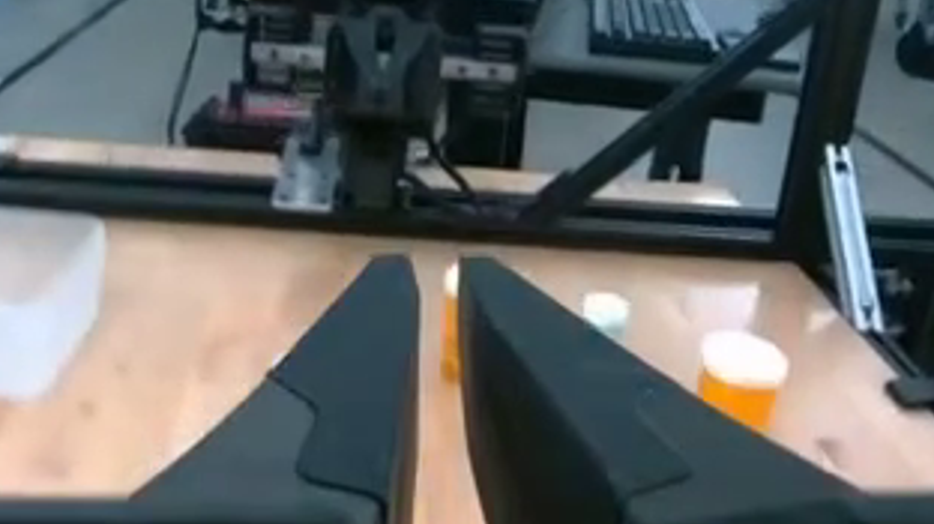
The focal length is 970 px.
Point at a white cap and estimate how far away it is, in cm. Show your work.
Location: (746, 363)
Endpoints: (703, 351), (788, 368)
Apparent size = √((788 - 703)² + (368 - 351)²) = 87 px
Physical size ≈ 4.5 cm
Depth = focal length × physical size / apparent size = 970 × 4.5 / 87 = 50.2 cm
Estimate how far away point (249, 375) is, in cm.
59.7
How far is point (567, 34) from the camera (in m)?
1.245
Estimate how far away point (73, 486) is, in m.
0.491
